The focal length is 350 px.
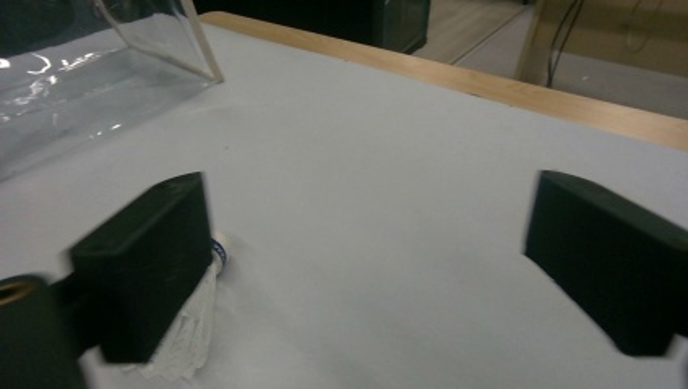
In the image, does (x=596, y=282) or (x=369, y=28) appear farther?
(x=369, y=28)

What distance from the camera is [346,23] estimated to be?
150.9 centimetres

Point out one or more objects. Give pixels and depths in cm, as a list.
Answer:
- shuttlecock (190, 333): 19.2 cm

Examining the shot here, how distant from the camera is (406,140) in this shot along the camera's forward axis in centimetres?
31.1

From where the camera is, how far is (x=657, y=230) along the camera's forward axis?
63mm

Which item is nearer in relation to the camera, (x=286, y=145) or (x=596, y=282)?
(x=596, y=282)

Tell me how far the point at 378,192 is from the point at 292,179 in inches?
2.72

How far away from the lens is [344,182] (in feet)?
0.902

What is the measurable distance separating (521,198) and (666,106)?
1.920 metres

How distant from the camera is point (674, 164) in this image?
273 mm

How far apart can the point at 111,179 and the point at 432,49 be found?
222.6 cm

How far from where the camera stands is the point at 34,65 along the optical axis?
465 millimetres

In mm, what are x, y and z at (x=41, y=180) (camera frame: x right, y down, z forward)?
(-251, -11, 291)

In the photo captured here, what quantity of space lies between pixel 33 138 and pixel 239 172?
0.222 metres

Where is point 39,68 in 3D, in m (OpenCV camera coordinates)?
(-0.397, -0.164, 0.458)

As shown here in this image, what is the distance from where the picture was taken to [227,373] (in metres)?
0.176

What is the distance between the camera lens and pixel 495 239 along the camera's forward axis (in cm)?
22.9

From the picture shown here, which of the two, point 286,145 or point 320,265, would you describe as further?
point 286,145
